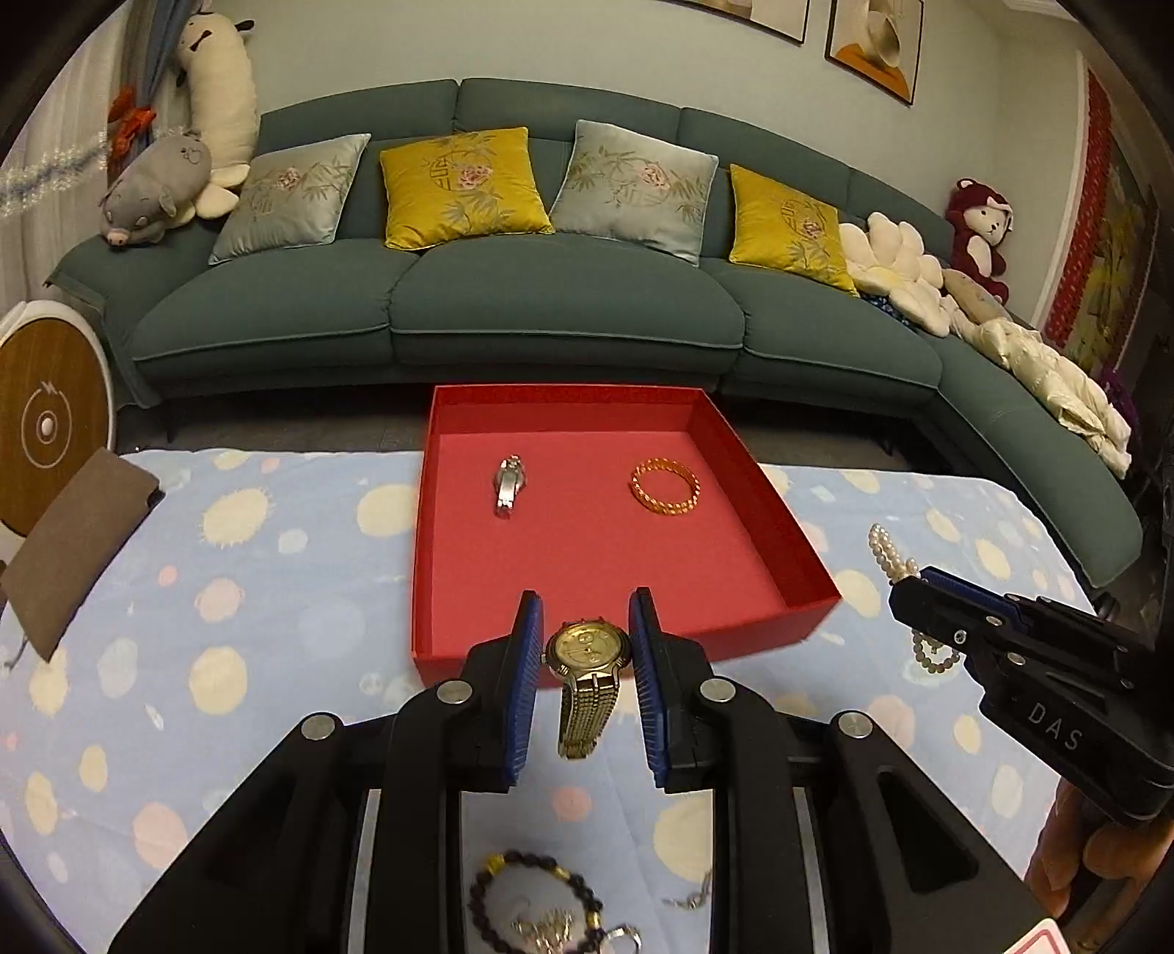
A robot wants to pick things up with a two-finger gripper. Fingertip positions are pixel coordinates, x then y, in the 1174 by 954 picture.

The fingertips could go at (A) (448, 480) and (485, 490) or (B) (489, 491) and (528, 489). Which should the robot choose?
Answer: B

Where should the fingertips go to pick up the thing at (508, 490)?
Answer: [[486, 493], [528, 498]]

